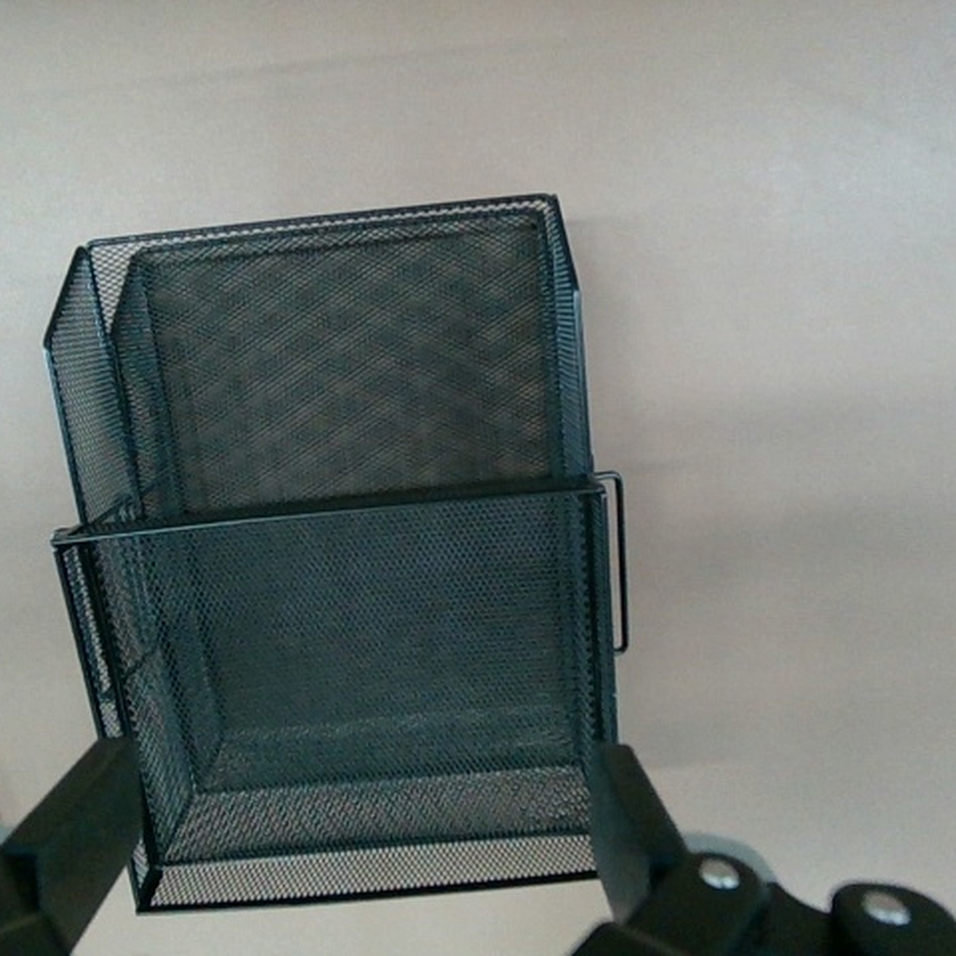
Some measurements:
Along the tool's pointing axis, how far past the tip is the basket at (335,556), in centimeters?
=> 33.4 centimeters
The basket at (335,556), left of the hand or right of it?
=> left
